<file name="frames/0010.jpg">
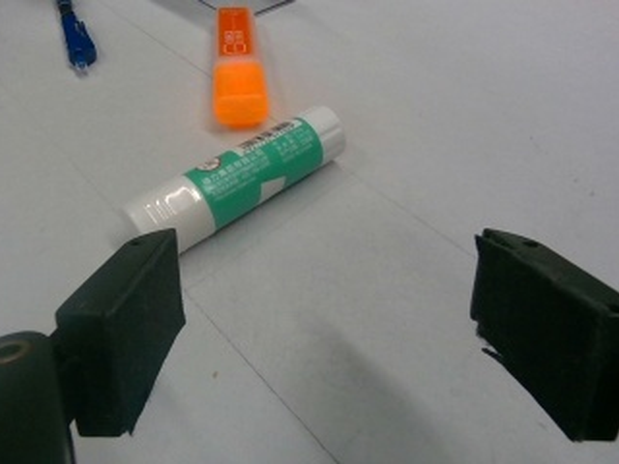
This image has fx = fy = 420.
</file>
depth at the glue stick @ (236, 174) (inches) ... 6.3
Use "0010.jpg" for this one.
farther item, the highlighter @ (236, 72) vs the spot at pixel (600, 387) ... highlighter @ (236, 72)
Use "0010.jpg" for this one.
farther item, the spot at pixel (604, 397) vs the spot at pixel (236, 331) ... spot at pixel (236, 331)
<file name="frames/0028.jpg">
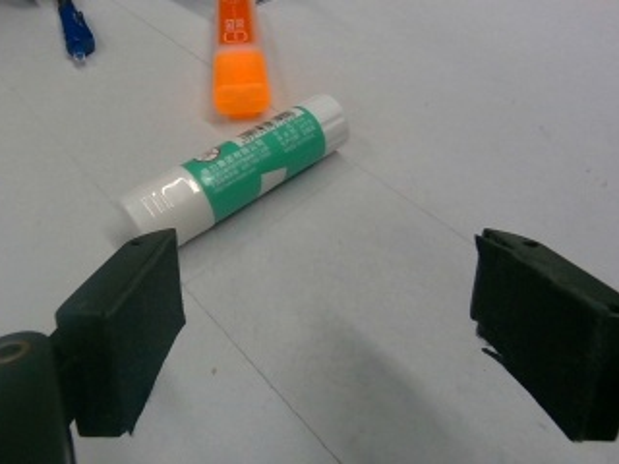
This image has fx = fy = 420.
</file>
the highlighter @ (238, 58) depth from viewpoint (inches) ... 8.2
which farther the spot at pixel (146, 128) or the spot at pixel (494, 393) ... spot at pixel (146, 128)
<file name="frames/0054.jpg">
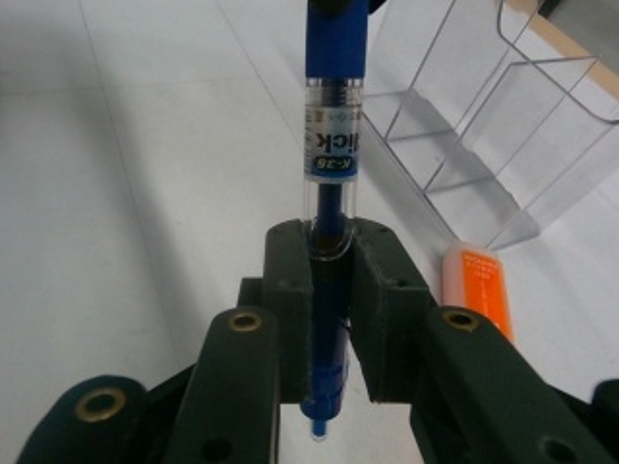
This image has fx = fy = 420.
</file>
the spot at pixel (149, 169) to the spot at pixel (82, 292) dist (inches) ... 2.7
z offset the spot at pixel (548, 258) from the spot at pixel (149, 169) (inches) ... 1.2
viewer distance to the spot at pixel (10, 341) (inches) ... 5.4
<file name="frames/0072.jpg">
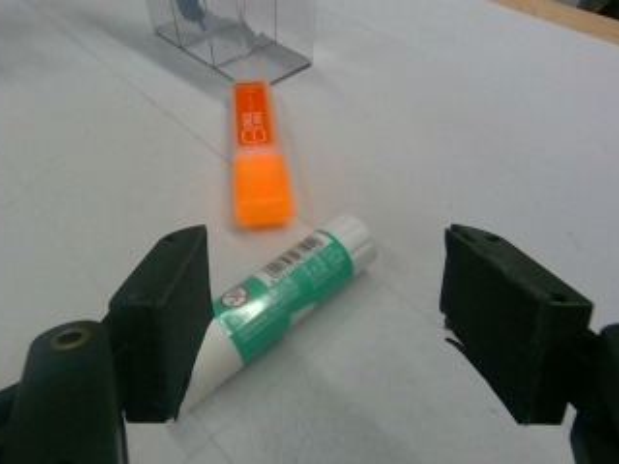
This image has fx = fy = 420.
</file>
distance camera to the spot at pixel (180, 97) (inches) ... 10.6
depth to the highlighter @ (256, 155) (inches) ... 8.2
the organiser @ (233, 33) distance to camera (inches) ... 9.9
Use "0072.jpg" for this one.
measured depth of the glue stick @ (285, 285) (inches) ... 6.0
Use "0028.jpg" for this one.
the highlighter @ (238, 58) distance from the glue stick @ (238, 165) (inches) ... 3.2
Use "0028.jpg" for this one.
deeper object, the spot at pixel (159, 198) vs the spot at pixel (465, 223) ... spot at pixel (465, 223)
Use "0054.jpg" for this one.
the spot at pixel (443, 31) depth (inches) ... 7.6
